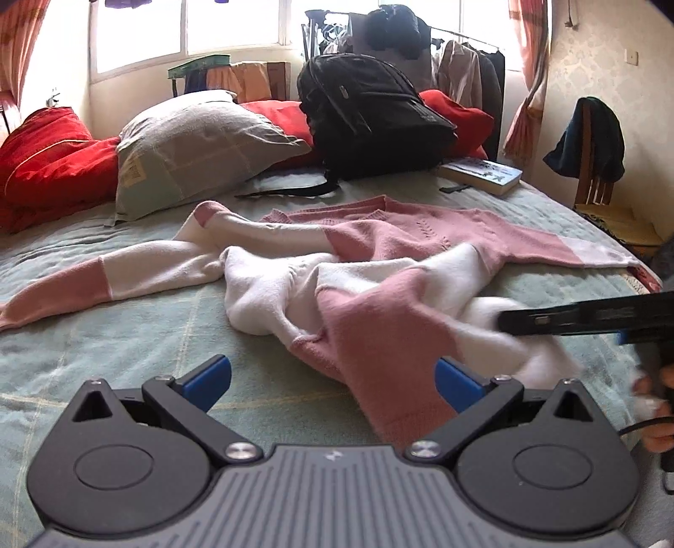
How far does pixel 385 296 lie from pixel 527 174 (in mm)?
2165

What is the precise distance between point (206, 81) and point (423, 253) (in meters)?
1.76

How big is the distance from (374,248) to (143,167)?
1.757 ft

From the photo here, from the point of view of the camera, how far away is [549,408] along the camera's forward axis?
0.223 ft

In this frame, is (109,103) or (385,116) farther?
(109,103)

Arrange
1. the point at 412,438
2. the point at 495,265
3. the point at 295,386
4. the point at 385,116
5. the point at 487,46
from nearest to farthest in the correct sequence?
the point at 412,438, the point at 295,386, the point at 495,265, the point at 385,116, the point at 487,46

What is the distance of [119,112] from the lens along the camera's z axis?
5.595 ft

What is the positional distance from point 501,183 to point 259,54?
84.20 inches

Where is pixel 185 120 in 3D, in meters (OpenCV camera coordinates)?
(-0.355, -0.392, 0.619)

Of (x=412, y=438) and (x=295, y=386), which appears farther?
(x=295, y=386)

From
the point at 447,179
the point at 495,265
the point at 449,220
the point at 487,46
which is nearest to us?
the point at 495,265

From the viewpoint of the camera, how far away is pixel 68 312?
0.30 m

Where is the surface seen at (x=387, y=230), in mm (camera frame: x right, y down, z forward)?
(67, -67, 381)

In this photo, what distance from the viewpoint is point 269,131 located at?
0.65 m

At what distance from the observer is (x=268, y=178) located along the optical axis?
677 millimetres

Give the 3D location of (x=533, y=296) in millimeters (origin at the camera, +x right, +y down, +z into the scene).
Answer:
(253, 16, 340)

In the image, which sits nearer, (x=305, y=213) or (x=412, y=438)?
(x=412, y=438)

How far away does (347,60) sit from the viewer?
67.2cm

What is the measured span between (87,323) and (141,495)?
35.5 centimetres

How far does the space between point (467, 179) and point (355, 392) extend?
0.70m

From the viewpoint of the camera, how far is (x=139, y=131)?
64.6 centimetres

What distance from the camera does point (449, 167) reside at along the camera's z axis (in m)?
0.76

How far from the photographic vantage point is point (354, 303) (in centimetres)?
21.8
